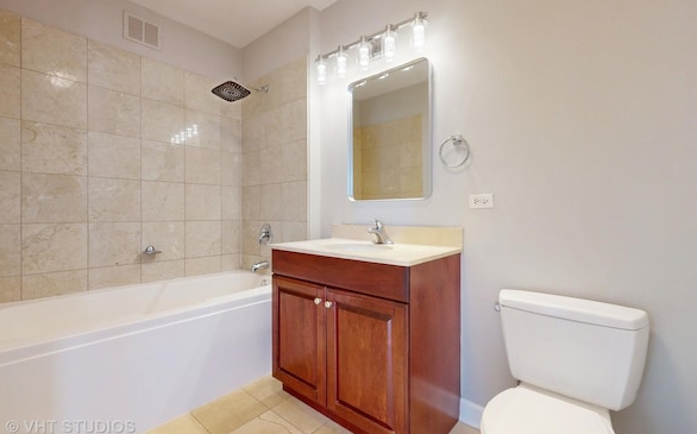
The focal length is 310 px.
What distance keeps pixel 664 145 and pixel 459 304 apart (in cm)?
102

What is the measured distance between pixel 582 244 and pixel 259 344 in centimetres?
181

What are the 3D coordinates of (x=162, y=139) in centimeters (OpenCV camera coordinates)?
(-145, -60, 236)

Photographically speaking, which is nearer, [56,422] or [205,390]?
[56,422]

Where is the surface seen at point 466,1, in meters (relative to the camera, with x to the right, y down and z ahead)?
(0.60, -1.09, 1.54)

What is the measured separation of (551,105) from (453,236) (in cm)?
72

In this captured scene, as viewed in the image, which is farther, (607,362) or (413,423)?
(413,423)

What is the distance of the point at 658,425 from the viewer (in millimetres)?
1138

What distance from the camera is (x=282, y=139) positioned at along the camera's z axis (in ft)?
7.93

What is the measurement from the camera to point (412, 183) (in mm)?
1770

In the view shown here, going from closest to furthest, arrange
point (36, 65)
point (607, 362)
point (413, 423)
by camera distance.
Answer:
point (607, 362), point (413, 423), point (36, 65)

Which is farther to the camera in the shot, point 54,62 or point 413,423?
point 54,62

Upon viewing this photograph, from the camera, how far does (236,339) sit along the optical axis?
6.03 ft

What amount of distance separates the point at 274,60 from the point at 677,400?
2.98 meters

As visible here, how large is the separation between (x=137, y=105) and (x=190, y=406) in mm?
2050

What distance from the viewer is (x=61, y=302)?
191 centimetres

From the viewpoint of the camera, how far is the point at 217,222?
2691mm

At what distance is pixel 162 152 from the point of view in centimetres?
236

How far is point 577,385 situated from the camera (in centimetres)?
111

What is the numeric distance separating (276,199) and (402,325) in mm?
1606

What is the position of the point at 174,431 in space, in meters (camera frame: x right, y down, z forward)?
(-0.85, 1.05, 1.50)

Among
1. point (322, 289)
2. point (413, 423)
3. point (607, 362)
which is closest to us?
point (607, 362)

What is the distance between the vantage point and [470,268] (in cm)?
156
